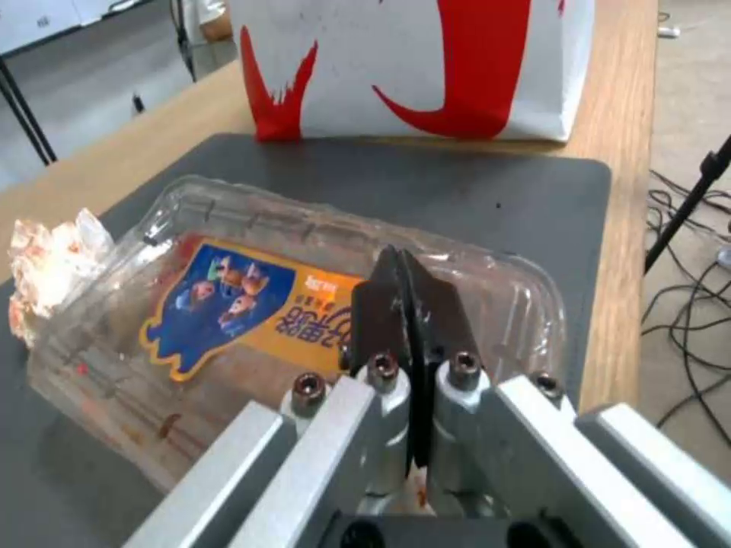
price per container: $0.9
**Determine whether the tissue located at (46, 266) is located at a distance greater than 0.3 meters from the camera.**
nope

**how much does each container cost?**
$0.9

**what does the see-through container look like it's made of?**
clear plastic

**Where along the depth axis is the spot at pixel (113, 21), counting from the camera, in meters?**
approximately 2.39 meters

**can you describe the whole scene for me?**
a gripper with dark fingertips is reaching over a used clear plastic container with a blue and yellow label, which sits on a dark gray mat on a wooden table. a crumpled, stained tissue lies to the left and a white bag with red markings stands behind the mat. some black cables are on the floor off to the right.

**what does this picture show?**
it shows a gripper over a messy clear food container on a table, with a crumpled tissue and a red and white bag nearby.

